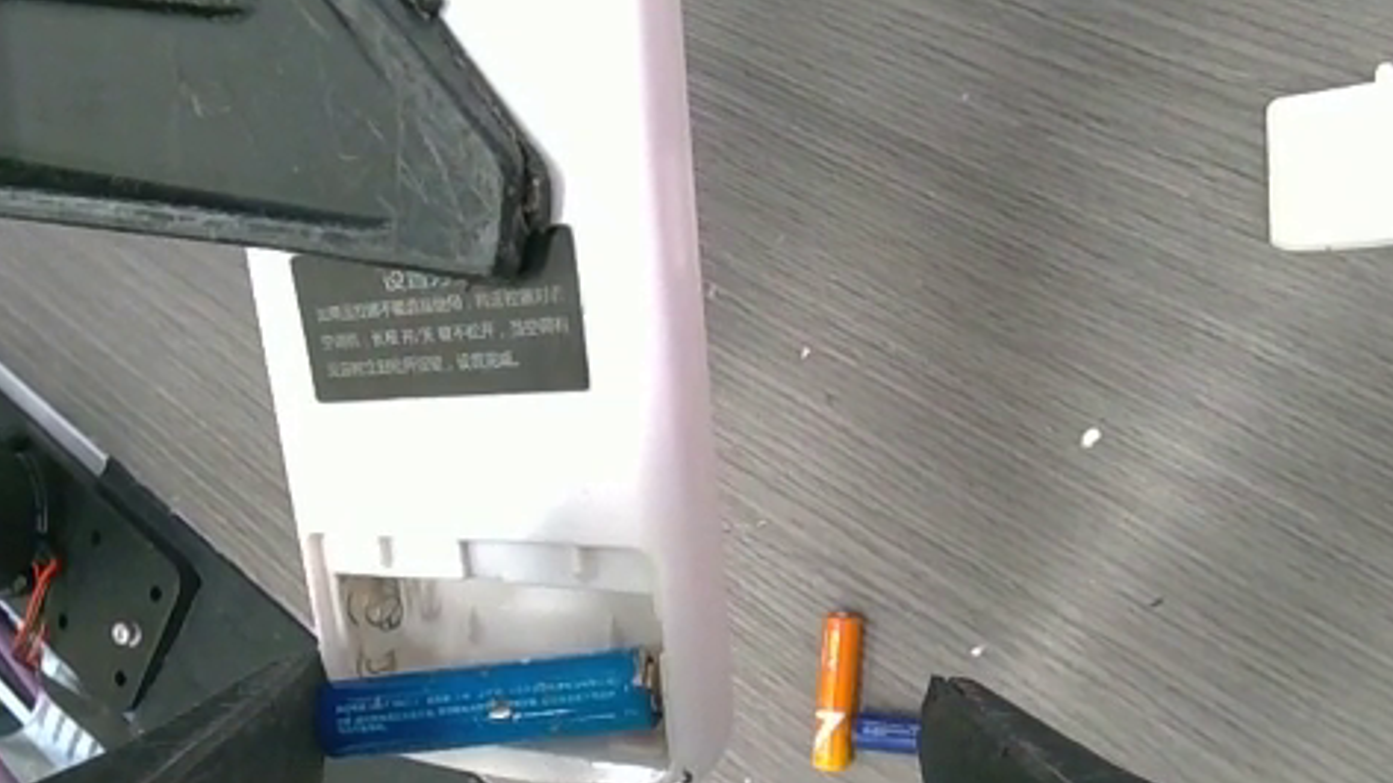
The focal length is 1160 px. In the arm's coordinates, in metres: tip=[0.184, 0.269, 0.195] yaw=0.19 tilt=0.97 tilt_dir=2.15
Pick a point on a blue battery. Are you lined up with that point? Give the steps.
Blue battery: at (563, 699)
Spot straight below the gripper: (621, 691)
Error right in the image ≈ 0.003 m
Error up in the image ≈ 0.001 m
Image right, in the arm's axes = (cos(yaw), sin(yaw)) = (cos(0.19), sin(0.19)) = (0.982, 0.189)
Image up, in the arm's axes = (-sin(yaw), cos(yaw)) = (-0.189, 0.982)
Move = error right × image right + error up × image up = 0.003 × (0.982, 0.189) + 0.001 × (-0.189, 0.982) = (0.003, 0.002) m
New position = tip + move = (0.184, 0.269) + (0.003, 0.002) = (0.187, 0.271) m
Length of the move = √(0.003² + 0.002²) = 0.004 m
Lined up (within 0.02 m)? 0.004 < 0.02, so yes
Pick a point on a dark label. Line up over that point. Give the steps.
Dark label: at (393, 334)
Spot straight below the gripper: (621, 691)
Error right in the image ≈ -0.011 m
Error up in the image ≈ 0.042 m
Image right, in the arm's axes = (cos(yaw), sin(yaw)) = (cos(0.19), sin(0.19)) = (0.982, 0.189)
Image up, in the arm's axes = (-sin(yaw), cos(yaw)) = (-0.189, 0.982)
Move = error right × image right + error up × image up = -0.011 × (0.982, 0.189) + 0.042 × (-0.189, 0.982) = (-0.019, 0.039) m
New position = tip + move = (0.184, 0.269) + (-0.019, 0.039) = (0.165, 0.308) m
Length of the move = √((-0.019)² + 0.039²) = 0.043 m
Already lined up (within 0.02 m)? 0.043 ≥ 0.02, so no
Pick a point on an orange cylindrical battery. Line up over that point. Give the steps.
Orange cylindrical battery: at (837, 672)
Spot straight below the gripper: (621, 691)
Error right in the image ≈ -0.029 m (measured in the arm's xy plane; from this camera angle, the point appears right of the landing spot)
Error up in the image ≈ -0.016 m
Image right, in the arm's axes = (cos(yaw), sin(yaw)) = (cos(0.19), sin(0.19)) = (0.982, 0.189)
Image up, in the arm's axes = (-sin(yaw), cos(yaw)) = (-0.189, 0.982)
Move = error right × image right + error up × image up = -0.029 × (0.982, 0.189) + (-0.016) × (-0.189, 0.982) = (-0.025, -0.021) m
New position = tip + move = (0.184, 0.269) + (-0.025, -0.021) = (0.159, 0.248) m
Length of the move = √((-0.025)² + (-0.021)²) = 0.033 m
Already lined up (within 0.02 m)? 0.033 ≥ 0.02, so no
